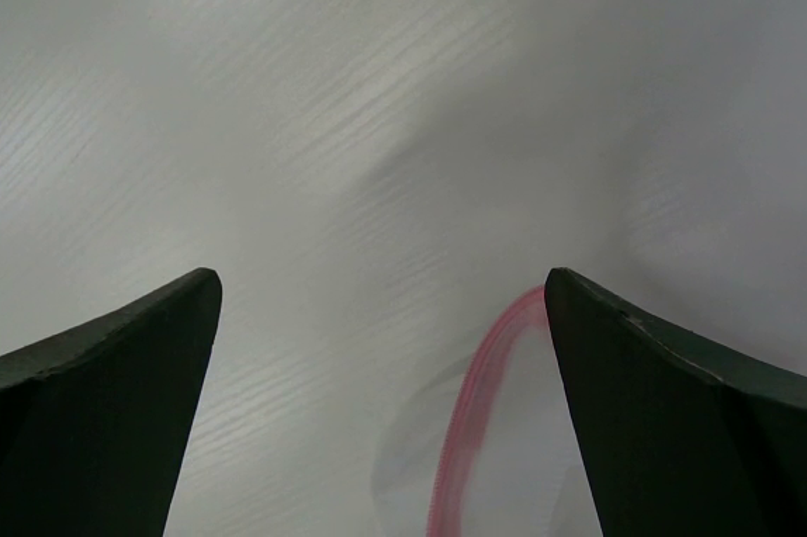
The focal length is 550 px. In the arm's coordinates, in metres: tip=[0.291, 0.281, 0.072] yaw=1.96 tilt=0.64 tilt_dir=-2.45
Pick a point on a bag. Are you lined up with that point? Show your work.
Bag: pixel (477, 460)
Going straight down, the gripper lands at: (416, 220)
Gap right in the picture: about 0.027 m
Gap up in the picture: about -0.103 m
Picture right, in the arm's axes = (cos(yaw), sin(yaw)) = (cos(1.96), sin(1.96)) = (-0.379, 0.925)
Picture up, in the arm's axes = (-sin(yaw), cos(yaw)) = (-0.925, -0.379)
Move = gap right * picture right + gap up * picture up = 0.027 * (-0.379, 0.925) + (-0.103) * (-0.925, -0.379) = (0.085, 0.064) m
Target = tip + move = (0.291, 0.281) + (0.085, 0.064) = (0.376, 0.345) m
Length of the move = sqrt(0.085^2 + 0.064^2) = 0.106 m
Lined up (within 0.02 m)? 0.106 >= 0.02, so no
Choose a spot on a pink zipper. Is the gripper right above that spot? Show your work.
Pink zipper: pixel (525, 315)
Going straight down, the gripper lands at: (416, 220)
Gap right in the picture: about 0.040 m
Gap up in the picture: about -0.034 m
Picture right, in the arm's axes = (cos(yaw), sin(yaw)) = (cos(1.96), sin(1.96)) = (-0.379, 0.925)
Picture up, in the arm's axes = (-sin(yaw), cos(yaw)) = (-0.925, -0.379)
Move = gap right * picture right + gap up * picture up = 0.040 * (-0.379, 0.925) + (-0.034) * (-0.925, -0.379) = (0.016, 0.050) m
Target = tip + move = (0.291, 0.281) + (0.016, 0.050) = (0.307, 0.331) m
Length of the move = sqrt(0.016^2 + 0.050^2) = 0.052 m
Lined up (within 0.02 m)? 0.052 >= 0.02, so no
